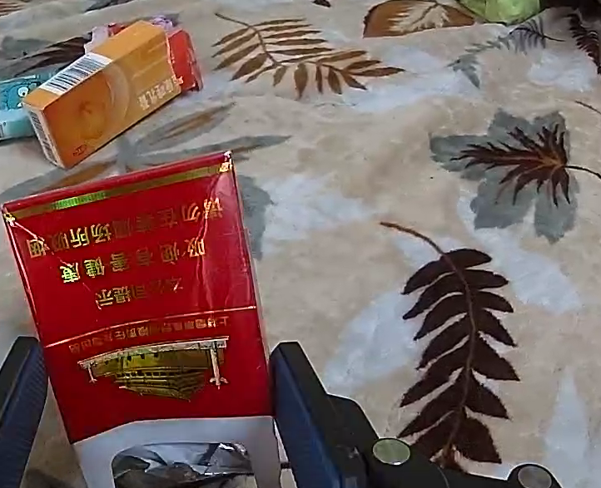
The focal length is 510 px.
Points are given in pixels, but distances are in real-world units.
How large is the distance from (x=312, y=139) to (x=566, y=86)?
11.70 inches

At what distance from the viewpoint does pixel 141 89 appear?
11.78 inches

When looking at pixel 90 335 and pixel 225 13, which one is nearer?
pixel 90 335

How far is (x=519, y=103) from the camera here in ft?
1.30

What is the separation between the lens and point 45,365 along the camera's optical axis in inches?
3.97

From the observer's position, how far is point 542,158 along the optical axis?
0.34 m

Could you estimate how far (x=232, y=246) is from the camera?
11.0 centimetres

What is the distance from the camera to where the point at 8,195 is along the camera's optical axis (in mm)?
253

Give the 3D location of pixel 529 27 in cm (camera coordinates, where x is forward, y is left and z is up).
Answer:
(52.0, -28.4, 23.8)

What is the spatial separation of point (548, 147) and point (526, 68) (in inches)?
5.19

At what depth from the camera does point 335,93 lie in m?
0.36

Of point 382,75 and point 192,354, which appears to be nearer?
point 192,354

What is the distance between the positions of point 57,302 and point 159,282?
0.02 m

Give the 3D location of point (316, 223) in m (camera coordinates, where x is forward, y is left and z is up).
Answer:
(0.270, -0.009, 0.011)

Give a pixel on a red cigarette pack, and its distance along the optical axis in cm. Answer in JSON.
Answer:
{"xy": [139, 297], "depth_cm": 10.5}

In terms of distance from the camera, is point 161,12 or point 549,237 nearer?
point 549,237

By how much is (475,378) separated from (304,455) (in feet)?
0.48

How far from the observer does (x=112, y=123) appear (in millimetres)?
289
